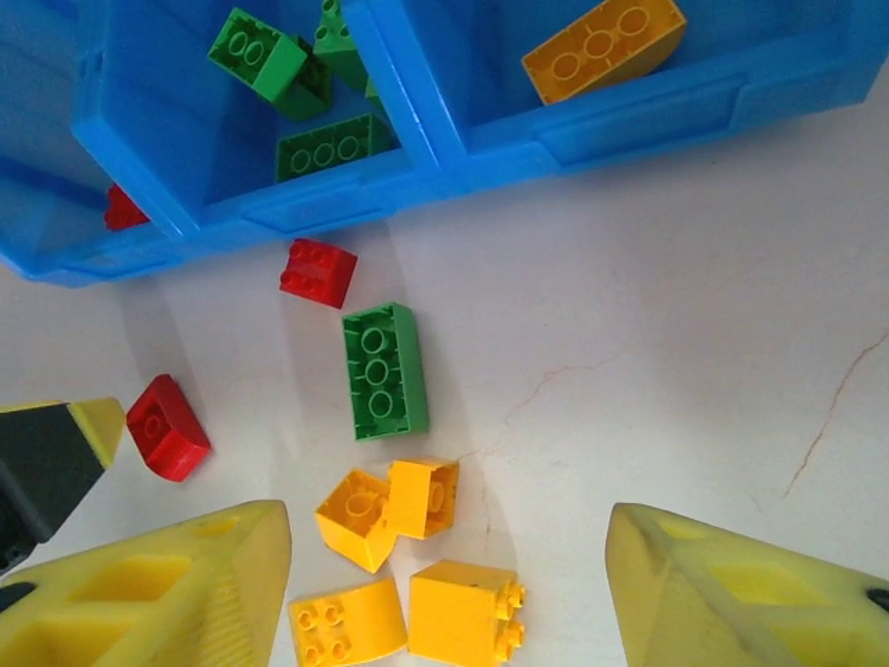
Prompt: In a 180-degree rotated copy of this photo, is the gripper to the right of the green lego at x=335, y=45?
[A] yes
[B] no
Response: B

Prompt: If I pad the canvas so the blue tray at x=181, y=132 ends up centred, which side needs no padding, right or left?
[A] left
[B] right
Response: B

